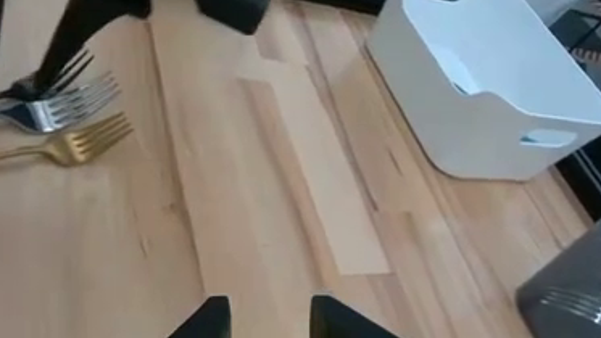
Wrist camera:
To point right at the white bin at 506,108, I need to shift 18.7 cm right and 0.4 cm up.
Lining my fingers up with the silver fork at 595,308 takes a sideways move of 21.3 cm right.
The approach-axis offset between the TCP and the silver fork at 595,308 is 18.1 cm.
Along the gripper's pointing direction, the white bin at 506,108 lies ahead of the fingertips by 27.9 cm.
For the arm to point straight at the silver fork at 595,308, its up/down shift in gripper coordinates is 10.2 cm down.
